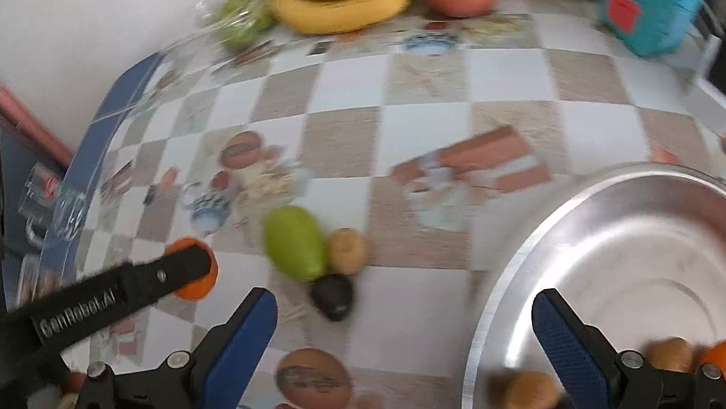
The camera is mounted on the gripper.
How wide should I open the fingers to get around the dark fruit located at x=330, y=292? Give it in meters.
About 0.025 meters, judging by the image.

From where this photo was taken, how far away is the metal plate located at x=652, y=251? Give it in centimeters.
Maybe 15.3 centimeters.

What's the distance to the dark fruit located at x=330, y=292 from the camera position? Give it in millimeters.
The depth is 169 millimeters.

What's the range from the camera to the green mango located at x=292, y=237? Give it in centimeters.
Somewhere near 17.7 centimeters.

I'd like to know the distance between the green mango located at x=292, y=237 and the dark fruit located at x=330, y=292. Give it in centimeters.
I'd say 3.8 centimeters.

